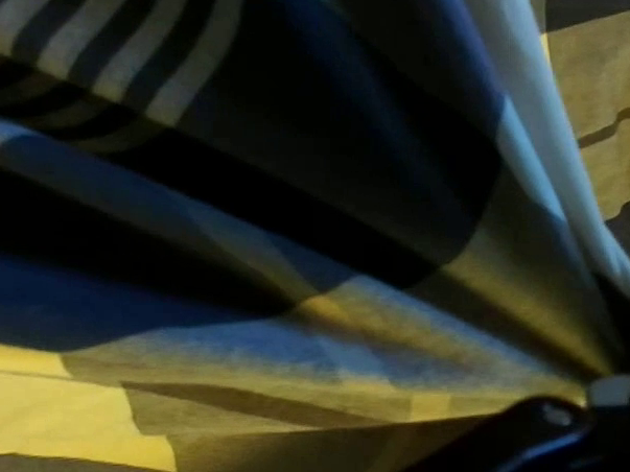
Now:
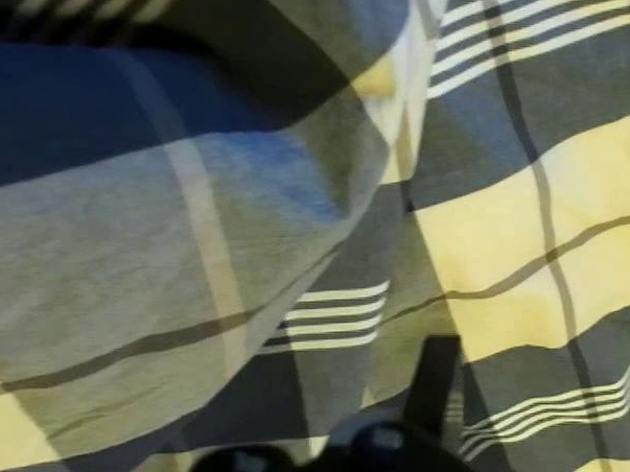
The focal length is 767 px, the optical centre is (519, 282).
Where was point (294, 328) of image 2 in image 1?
hidden
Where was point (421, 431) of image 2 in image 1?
on the gripper
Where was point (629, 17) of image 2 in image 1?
out of view
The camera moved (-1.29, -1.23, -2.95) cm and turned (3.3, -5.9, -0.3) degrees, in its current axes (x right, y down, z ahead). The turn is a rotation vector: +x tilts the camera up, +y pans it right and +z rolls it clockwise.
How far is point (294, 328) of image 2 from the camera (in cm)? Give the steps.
In image 1: hidden, so can't triangulate
Estimated depth: about 42.5 cm
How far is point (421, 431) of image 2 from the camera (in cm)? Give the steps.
In image 1: it moves with the camera, so can't triangulate
Estimated depth: about 11.9 cm
